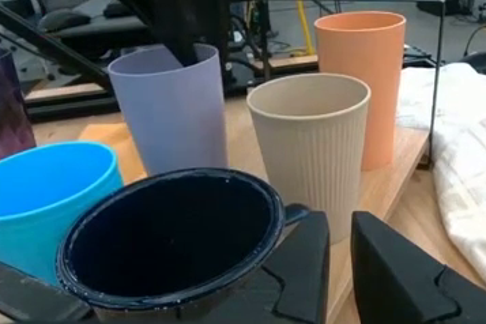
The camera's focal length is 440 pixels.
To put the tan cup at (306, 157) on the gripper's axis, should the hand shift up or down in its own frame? down
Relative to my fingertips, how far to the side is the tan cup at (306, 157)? 0.9 cm left
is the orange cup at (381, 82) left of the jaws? no
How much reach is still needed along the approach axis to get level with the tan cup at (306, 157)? around 15.9 cm
